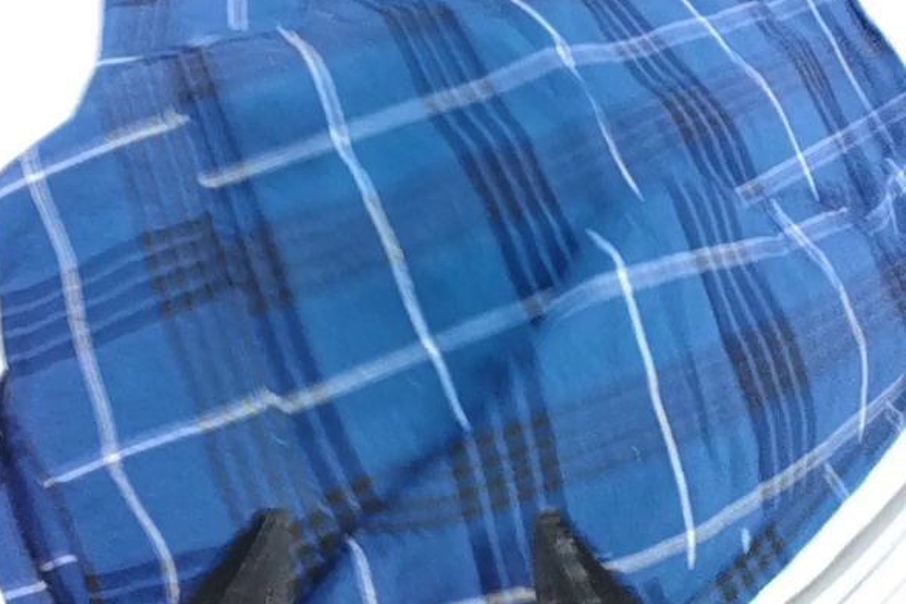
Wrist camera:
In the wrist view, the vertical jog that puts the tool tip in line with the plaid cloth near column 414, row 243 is 0.4 centimetres up.
